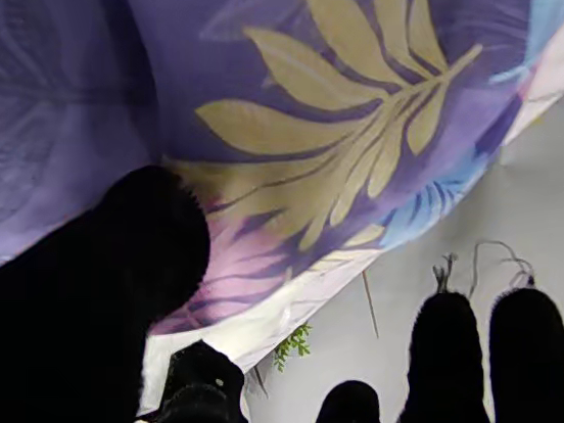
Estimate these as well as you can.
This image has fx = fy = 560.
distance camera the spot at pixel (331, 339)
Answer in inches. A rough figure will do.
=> About 36in from the camera.
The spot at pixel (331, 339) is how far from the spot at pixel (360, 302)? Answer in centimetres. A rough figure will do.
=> I'd say 9cm.
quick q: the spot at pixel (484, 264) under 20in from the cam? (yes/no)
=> no
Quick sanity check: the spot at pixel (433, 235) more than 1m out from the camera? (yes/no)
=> no
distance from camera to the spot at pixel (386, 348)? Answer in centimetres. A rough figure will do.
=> Maybe 82cm.
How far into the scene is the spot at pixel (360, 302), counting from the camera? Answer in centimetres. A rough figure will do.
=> It's roughly 86cm from the lens.
